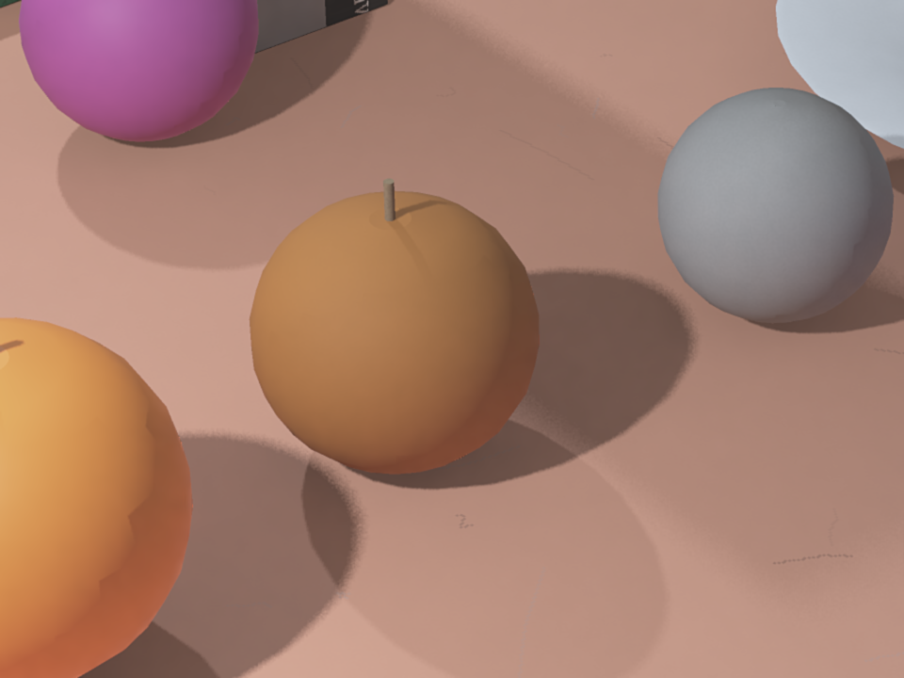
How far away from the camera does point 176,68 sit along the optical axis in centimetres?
84.0

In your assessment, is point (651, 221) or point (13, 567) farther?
point (651, 221)

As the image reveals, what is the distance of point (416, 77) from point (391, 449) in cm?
21.3

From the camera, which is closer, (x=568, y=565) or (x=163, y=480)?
(x=163, y=480)

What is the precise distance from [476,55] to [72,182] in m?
0.132

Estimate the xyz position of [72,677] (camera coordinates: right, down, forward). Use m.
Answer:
(-0.082, 0.073, 0.666)

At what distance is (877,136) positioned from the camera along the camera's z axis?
871 millimetres

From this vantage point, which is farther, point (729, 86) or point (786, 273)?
point (729, 86)

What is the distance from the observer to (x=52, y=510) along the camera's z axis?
2.087 ft

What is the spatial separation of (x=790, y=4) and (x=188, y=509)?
1.023 feet

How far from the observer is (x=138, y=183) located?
2.818 feet

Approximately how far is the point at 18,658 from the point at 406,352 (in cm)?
11.7

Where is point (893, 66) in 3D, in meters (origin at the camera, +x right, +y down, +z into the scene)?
(0.126, -0.078, 0.886)

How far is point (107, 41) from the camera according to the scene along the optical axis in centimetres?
83.5

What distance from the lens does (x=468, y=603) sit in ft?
2.308

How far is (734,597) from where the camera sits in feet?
2.307

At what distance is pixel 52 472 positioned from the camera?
0.637 metres
